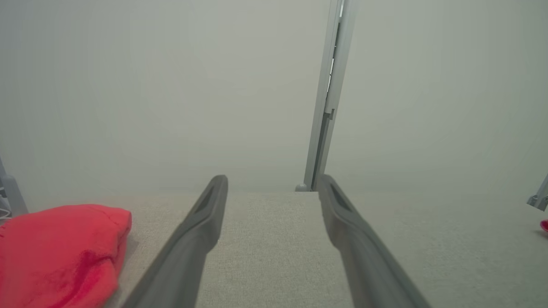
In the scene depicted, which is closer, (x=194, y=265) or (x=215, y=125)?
(x=194, y=265)

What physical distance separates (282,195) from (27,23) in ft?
2.376

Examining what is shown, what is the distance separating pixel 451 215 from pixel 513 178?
2.390 feet

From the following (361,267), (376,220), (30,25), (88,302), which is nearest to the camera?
(361,267)

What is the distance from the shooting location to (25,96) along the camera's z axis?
557 millimetres

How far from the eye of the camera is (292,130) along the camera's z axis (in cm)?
69.7

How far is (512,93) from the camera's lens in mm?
710

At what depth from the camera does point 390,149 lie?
76.0 centimetres

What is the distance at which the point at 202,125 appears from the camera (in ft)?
2.144

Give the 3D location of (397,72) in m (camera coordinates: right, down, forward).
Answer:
(0.368, -0.243, 0.664)

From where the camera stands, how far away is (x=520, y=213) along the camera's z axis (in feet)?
1.559

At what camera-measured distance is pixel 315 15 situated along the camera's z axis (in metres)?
0.578

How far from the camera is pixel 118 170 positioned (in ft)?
2.211

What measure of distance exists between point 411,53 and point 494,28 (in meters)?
0.271

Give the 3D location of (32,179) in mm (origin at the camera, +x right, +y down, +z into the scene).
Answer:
(-717, 76, 647)

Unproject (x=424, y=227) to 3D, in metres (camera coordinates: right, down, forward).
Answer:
(0.250, 0.122, 0.372)

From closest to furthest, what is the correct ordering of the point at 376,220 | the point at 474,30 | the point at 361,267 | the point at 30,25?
the point at 361,267
the point at 376,220
the point at 30,25
the point at 474,30

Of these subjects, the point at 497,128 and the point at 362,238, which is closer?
the point at 362,238

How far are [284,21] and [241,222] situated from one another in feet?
1.657

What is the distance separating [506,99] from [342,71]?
1.924 ft

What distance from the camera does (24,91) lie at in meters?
0.553

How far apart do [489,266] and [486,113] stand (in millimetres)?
669

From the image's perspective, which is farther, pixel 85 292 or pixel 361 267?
pixel 85 292
